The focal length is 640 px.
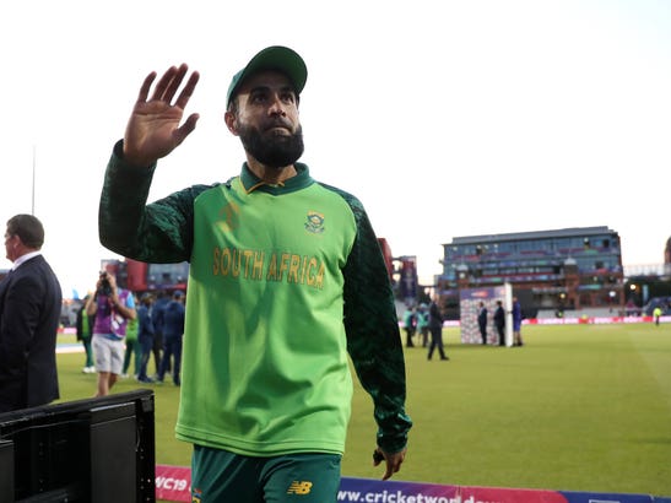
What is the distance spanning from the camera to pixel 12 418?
1.81 meters

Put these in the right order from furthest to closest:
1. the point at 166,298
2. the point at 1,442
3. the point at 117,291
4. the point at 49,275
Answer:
the point at 166,298
the point at 117,291
the point at 49,275
the point at 1,442

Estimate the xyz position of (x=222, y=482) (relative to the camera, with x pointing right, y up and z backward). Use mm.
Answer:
(-327, -670, -1851)

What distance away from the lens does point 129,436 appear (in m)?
2.17

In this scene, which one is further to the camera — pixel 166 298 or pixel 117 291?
pixel 166 298

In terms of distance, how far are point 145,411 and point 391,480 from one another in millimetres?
2732

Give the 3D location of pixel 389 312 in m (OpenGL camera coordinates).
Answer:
(0.20, -0.22, -2.31)

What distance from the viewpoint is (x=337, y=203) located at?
7.16ft

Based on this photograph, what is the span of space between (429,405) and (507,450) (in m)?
3.23

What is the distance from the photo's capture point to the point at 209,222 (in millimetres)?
2027

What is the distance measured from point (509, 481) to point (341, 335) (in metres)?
3.48

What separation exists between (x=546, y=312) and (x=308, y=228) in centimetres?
7735

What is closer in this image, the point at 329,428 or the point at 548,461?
the point at 329,428

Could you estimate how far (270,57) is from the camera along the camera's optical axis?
2128 mm

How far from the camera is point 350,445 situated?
6.36m

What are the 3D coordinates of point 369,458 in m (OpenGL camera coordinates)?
(0.31, -1.88, -5.78)

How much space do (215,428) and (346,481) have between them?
103 inches

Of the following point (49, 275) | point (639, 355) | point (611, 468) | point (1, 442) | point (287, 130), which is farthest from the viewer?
point (639, 355)

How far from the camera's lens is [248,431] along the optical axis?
1.85 metres

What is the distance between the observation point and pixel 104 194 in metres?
1.70

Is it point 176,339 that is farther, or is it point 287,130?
point 176,339

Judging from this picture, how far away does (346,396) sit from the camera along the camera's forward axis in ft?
6.76

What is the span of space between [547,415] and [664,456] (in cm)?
249
